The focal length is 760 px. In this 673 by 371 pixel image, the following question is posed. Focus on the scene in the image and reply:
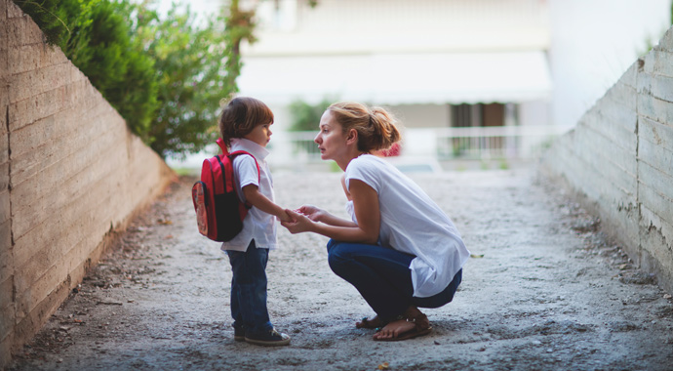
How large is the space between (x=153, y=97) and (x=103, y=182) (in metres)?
1.84

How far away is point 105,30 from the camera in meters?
6.37

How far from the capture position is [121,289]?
496 centimetres

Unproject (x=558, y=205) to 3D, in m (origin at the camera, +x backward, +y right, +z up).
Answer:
(-7.64, 2.24, -0.20)

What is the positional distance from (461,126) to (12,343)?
21.1 m

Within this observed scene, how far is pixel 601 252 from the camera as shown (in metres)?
5.57

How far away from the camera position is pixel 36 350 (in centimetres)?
369

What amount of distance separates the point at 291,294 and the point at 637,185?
2.42m

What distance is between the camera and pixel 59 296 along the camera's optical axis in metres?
4.39

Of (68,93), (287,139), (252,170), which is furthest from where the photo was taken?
(287,139)

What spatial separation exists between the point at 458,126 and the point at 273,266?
18.7 meters

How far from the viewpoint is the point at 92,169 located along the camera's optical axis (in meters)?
5.38

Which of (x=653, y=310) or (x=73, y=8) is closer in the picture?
(x=653, y=310)

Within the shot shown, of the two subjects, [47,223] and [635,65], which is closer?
[47,223]

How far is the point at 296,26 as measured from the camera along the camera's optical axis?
23.6m

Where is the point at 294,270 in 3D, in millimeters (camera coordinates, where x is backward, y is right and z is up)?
(-5551, -311, -626)

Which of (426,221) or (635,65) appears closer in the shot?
(426,221)

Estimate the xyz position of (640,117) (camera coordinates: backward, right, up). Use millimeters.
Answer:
(-5039, 2024, 452)

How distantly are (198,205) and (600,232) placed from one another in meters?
3.72

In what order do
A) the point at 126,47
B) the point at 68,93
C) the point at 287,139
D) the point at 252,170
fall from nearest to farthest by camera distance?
the point at 252,170 → the point at 68,93 → the point at 126,47 → the point at 287,139

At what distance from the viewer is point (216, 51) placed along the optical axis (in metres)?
9.73

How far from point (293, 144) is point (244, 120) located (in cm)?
1565

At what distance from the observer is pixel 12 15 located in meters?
3.84
